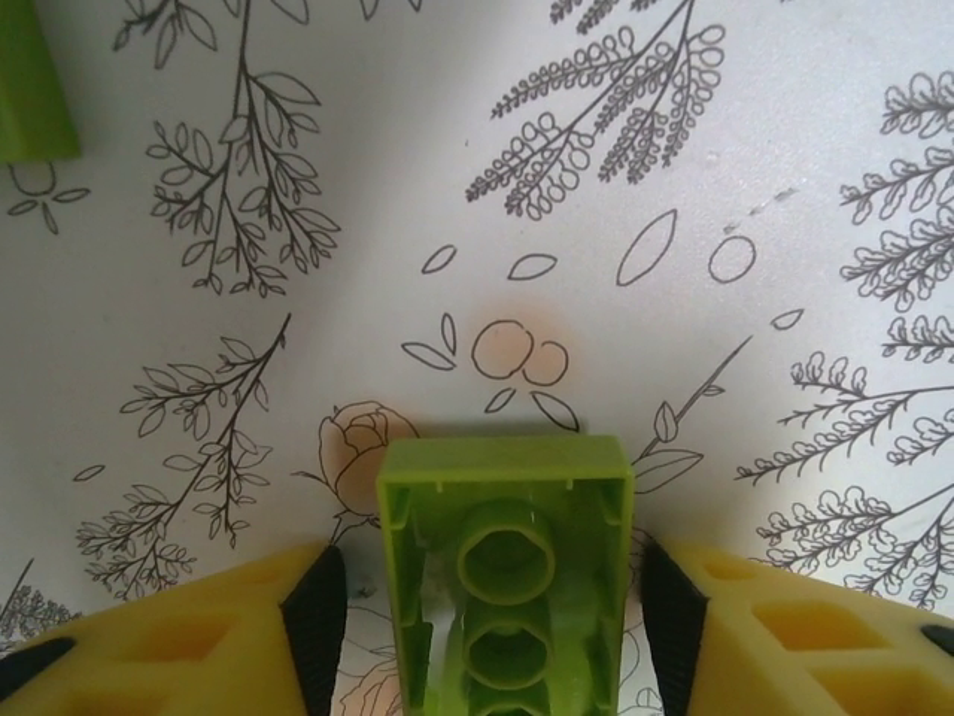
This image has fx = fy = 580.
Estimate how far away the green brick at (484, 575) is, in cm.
7.6
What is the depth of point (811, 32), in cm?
6.6
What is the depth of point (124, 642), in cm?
6.3
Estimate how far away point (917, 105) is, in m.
0.068
